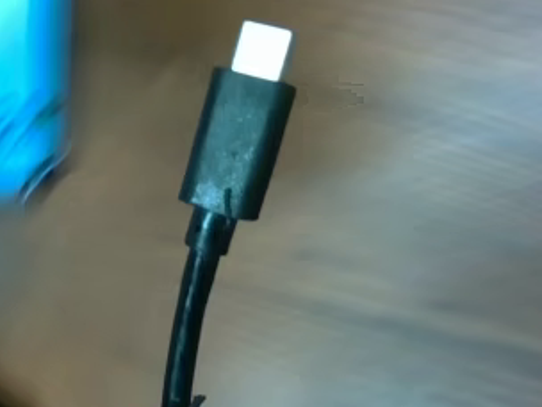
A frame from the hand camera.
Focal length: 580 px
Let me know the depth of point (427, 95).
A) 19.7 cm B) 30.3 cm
B) 30.3 cm
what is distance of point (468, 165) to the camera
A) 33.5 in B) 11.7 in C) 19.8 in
B) 11.7 in
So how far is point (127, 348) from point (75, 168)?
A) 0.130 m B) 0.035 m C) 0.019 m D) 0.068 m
A) 0.130 m
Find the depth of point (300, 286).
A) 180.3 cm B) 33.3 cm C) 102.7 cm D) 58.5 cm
B) 33.3 cm
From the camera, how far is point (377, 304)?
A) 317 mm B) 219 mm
A) 317 mm
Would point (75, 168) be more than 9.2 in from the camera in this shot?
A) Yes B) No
A) Yes
